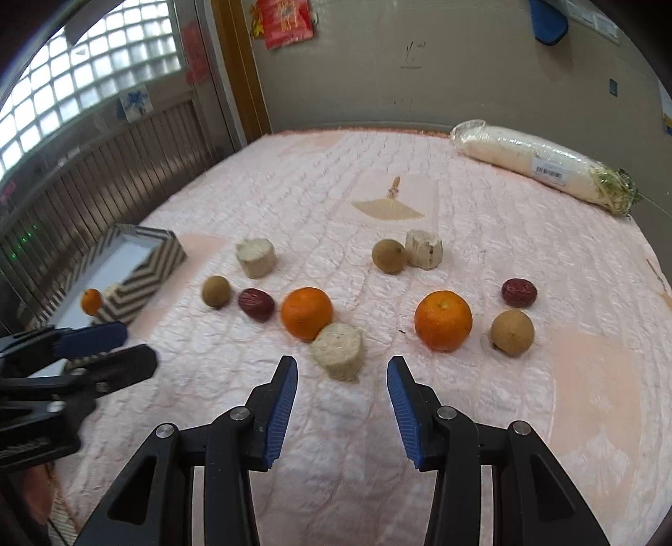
**Is the separation between the point at (368, 436) and the camera under 62 mm? (yes/no)**
No

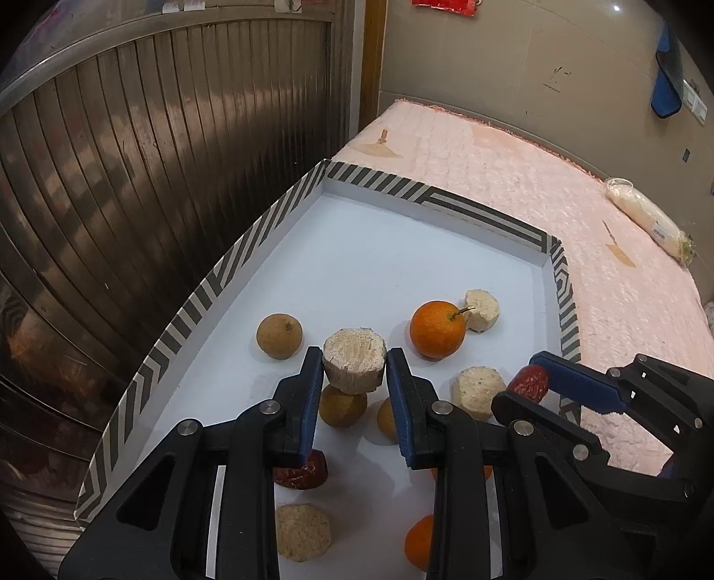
**Is the separation between the point at (322, 65) and the camera under 800 mm? (yes/no)**
Yes

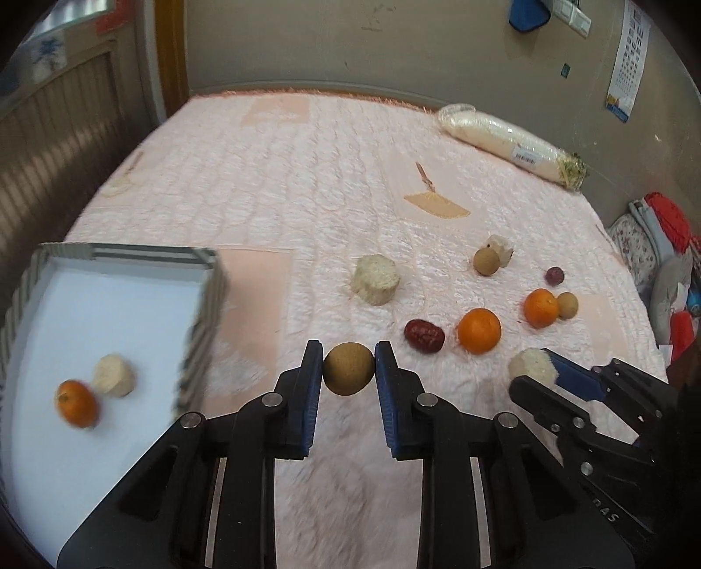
**Is the separation between the point at (298, 171) and the camera under 480 mm? (yes/no)**
Yes

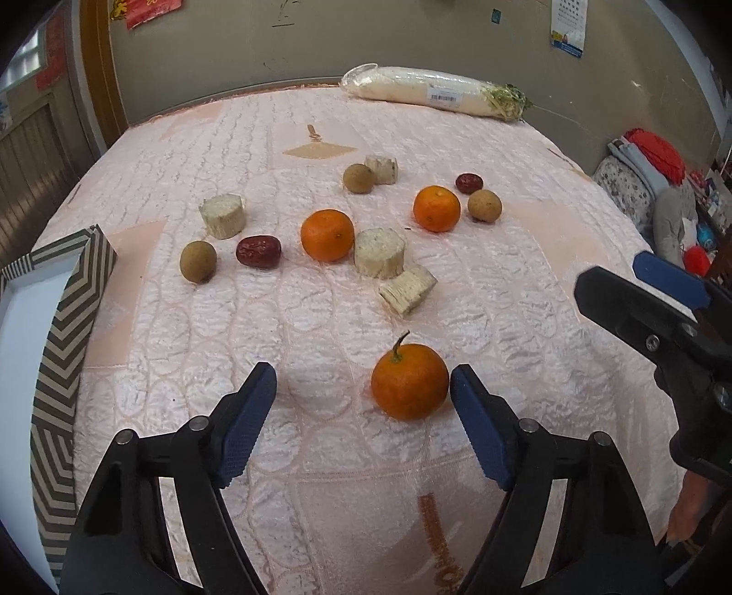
**Is the separation between the point at (299, 308) and the camera under 200 mm? (yes/no)**
Yes

